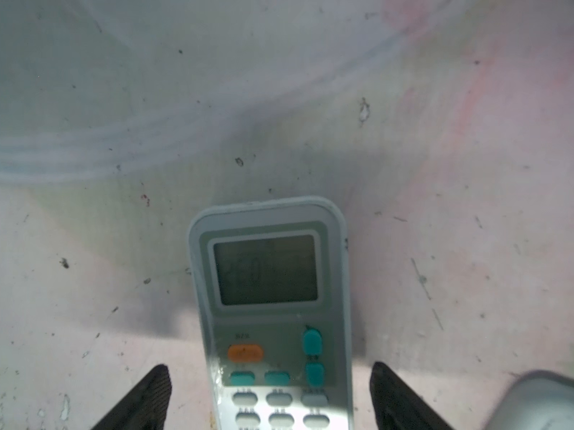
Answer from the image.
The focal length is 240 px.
What depth would a depth sensor at the camera report for the button-side-up remote control? 0.085 m
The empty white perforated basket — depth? not in frame
In this picture, how far from the camera is the surface at (x=489, y=286)? 0.097 m
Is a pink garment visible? nope
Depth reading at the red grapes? not in the image
